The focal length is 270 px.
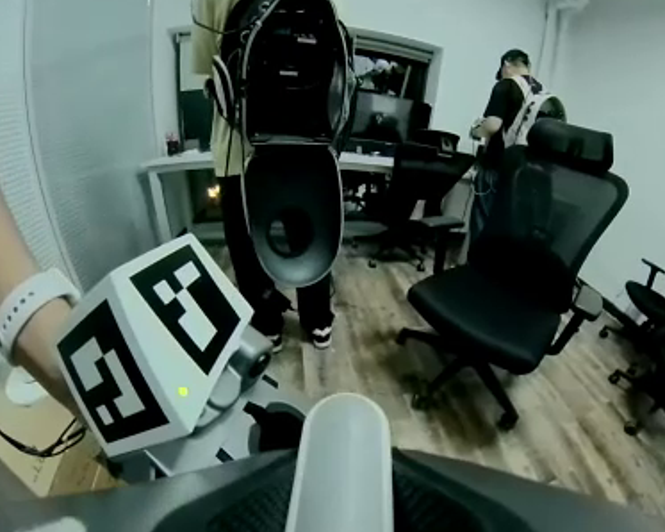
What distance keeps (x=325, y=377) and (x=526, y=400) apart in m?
0.963

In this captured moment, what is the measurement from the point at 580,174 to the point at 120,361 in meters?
1.309

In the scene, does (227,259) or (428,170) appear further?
(227,259)

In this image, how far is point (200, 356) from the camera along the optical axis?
4.26 inches

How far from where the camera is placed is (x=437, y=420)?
2.971ft

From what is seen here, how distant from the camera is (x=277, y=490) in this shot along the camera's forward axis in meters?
0.072

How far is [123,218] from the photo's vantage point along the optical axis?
1447 mm

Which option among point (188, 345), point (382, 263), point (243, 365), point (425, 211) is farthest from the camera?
point (382, 263)

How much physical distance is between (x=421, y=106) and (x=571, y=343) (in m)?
2.037

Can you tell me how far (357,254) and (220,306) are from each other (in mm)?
2109

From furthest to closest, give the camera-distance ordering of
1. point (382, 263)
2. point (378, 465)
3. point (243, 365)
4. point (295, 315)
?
point (382, 263)
point (295, 315)
point (243, 365)
point (378, 465)

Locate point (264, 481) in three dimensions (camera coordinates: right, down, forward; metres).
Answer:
(-0.022, 0.067, 0.068)

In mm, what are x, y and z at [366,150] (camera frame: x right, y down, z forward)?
(260, -918, 2118)

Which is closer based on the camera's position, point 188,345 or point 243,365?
point 188,345

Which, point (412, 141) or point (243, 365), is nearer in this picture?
point (243, 365)

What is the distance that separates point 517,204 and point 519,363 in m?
0.665

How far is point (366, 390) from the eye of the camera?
3.374 ft

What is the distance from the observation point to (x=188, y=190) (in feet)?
7.475

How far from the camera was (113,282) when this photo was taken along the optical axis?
8.4 centimetres

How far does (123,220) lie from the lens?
1445 mm

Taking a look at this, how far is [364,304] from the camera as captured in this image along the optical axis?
62.63 inches

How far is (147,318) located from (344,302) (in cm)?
153.0

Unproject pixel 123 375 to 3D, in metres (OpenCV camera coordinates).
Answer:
(-0.080, 0.038, 0.083)
